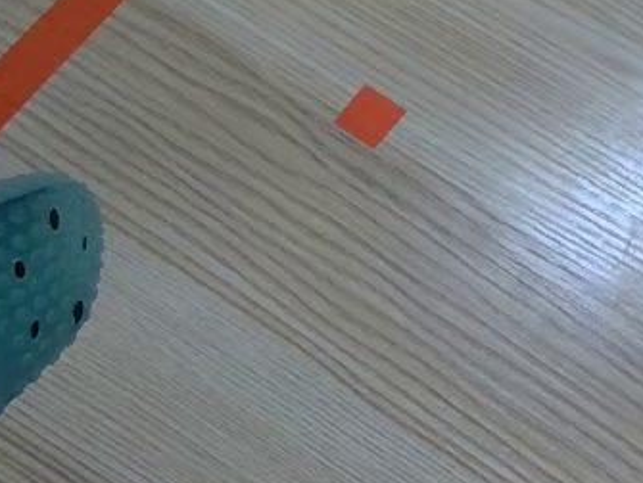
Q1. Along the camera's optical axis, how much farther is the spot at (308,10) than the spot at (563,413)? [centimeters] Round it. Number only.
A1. 4

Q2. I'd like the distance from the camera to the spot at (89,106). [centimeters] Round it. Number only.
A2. 29

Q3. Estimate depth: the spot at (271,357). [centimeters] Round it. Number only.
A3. 27

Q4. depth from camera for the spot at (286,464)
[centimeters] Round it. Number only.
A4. 26

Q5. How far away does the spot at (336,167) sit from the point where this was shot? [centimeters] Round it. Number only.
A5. 29

